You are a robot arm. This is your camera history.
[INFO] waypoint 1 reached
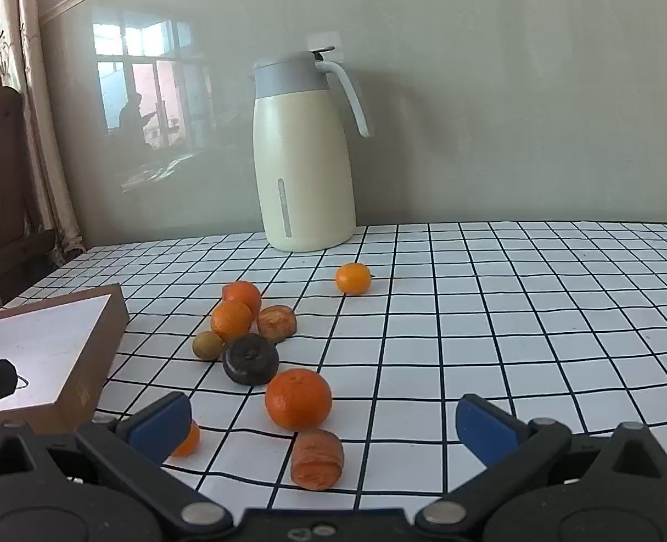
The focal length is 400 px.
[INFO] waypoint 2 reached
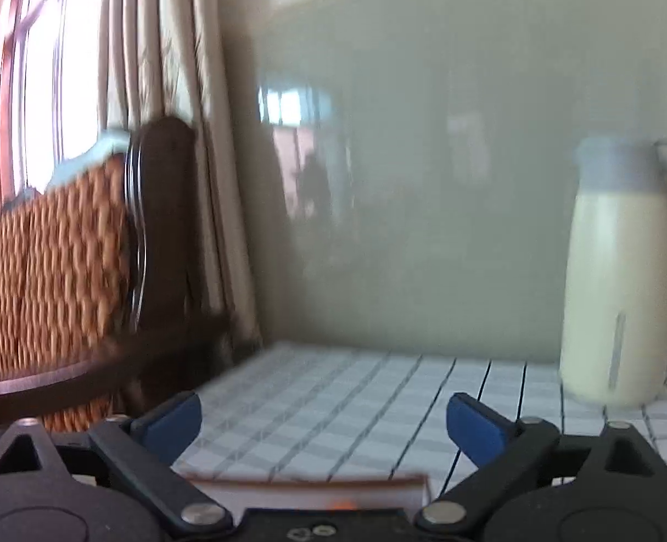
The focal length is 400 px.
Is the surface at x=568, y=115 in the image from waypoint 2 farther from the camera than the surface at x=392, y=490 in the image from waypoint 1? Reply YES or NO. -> YES
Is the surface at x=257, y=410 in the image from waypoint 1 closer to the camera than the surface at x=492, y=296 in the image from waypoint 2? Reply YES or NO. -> YES
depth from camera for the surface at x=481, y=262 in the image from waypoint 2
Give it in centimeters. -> 51.6 centimetres
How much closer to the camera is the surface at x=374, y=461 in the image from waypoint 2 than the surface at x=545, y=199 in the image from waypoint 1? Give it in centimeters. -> 26.9 centimetres
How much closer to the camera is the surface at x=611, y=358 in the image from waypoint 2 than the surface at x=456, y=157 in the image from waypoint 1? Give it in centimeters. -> 27.8 centimetres
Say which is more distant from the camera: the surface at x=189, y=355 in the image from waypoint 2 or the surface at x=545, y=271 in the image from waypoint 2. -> the surface at x=189, y=355 in the image from waypoint 2
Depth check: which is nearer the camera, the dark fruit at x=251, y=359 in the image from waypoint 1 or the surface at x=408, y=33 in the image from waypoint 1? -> the dark fruit at x=251, y=359 in the image from waypoint 1
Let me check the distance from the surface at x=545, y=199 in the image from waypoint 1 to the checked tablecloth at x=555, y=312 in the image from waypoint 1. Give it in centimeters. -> 32.6 centimetres
